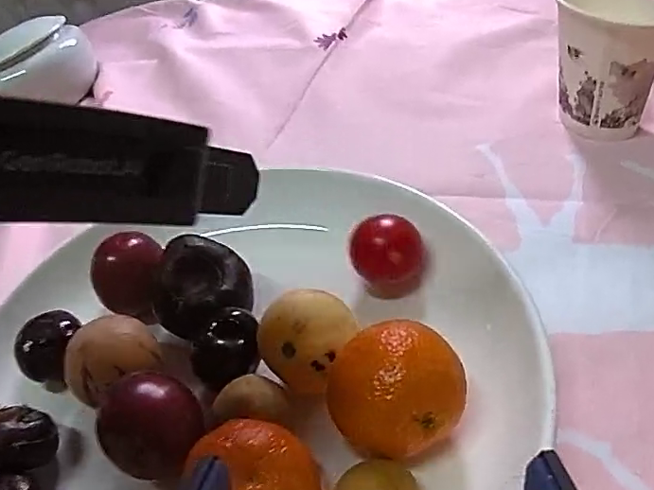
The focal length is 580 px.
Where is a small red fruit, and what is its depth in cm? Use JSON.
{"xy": [386, 253], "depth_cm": 23.4}
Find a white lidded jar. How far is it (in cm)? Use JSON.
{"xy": [35, 58], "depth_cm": 42.1}
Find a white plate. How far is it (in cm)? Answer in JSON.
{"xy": [511, 304], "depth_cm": 21.0}
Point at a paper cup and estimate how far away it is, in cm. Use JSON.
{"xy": [611, 62], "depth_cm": 27.9}
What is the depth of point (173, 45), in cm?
49.8
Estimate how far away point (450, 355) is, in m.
0.184
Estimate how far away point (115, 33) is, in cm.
58.1
